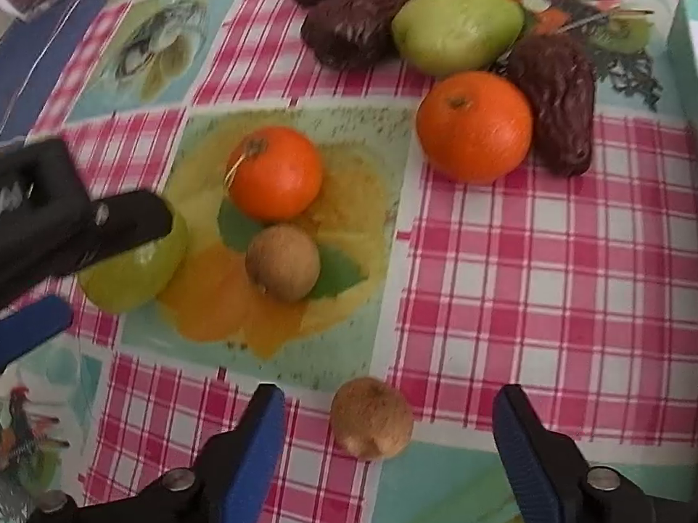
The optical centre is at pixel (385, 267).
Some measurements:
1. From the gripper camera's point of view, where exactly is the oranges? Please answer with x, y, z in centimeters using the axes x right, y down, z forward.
(2.6, -4.5, 12.4)
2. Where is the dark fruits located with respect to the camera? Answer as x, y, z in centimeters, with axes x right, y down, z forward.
(5.6, -5.8, 12.8)
